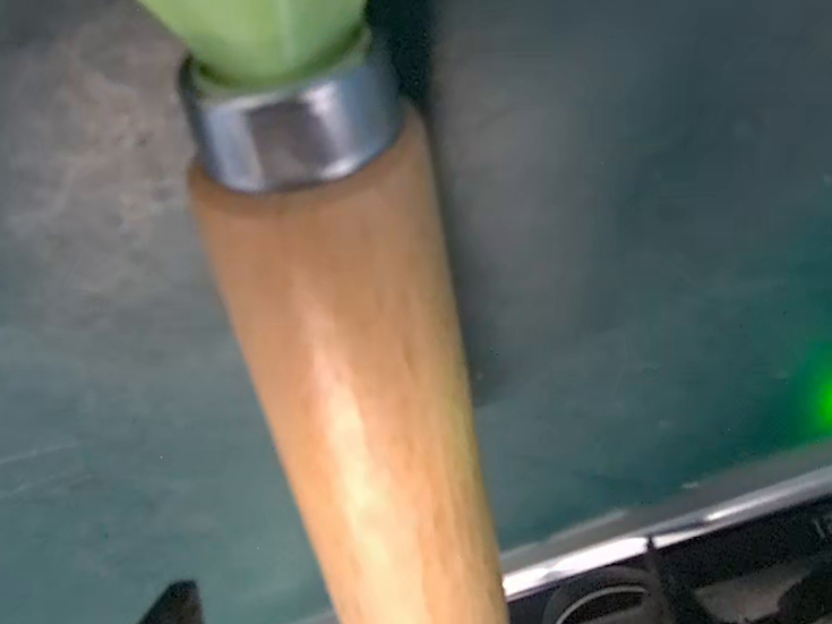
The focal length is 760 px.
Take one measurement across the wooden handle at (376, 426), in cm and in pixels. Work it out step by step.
Physical size ≈ 2.2 cm
Edge pixels: (279, 451), (469, 404)
Size in the image = √((469 − 279)² + (451 − 404)²) = 196 px
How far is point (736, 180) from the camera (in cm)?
9.9
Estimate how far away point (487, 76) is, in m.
0.083
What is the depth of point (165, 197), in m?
0.091
